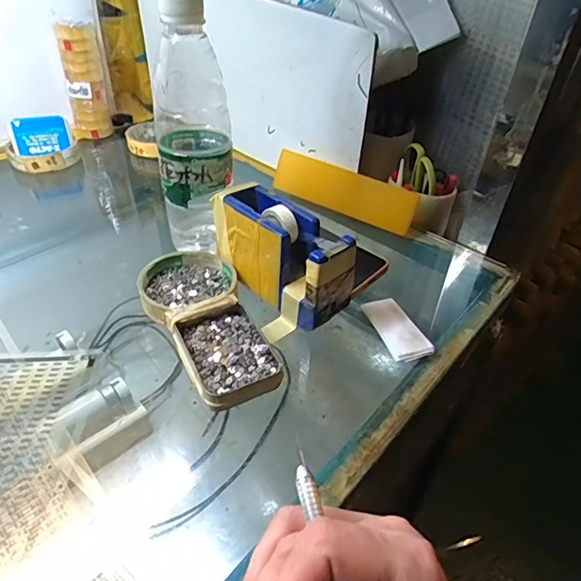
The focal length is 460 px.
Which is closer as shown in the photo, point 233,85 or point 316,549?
point 316,549

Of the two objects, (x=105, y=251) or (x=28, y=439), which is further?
(x=105, y=251)

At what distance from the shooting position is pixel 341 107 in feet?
1.707

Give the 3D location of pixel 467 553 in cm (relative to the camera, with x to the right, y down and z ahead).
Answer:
(39.3, 58.4, 100.7)

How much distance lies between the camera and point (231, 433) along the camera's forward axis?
0.511 m

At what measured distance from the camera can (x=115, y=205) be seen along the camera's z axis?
0.792m

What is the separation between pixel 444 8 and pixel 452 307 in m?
0.346

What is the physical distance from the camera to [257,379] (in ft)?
1.140

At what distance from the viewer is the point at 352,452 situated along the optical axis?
1.040 feet

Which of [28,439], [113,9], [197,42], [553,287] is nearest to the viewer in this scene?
[28,439]

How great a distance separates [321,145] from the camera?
0.572 m

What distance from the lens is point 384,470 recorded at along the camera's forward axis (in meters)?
1.153

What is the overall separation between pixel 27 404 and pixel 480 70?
0.538 meters

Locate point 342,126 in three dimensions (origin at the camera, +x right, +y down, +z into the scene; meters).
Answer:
(0.061, -0.189, 0.531)

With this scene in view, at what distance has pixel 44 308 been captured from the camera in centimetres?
67.6

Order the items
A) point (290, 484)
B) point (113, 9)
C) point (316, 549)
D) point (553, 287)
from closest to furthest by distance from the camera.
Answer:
point (316, 549), point (290, 484), point (113, 9), point (553, 287)

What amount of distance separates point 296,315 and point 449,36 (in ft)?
1.240

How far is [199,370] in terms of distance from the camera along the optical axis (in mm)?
350

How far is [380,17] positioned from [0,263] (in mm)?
648

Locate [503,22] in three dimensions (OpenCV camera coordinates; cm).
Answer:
(21.9, -27.6, 46.4)

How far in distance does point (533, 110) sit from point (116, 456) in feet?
1.727

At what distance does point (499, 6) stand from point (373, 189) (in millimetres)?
223

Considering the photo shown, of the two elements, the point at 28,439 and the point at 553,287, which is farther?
the point at 553,287
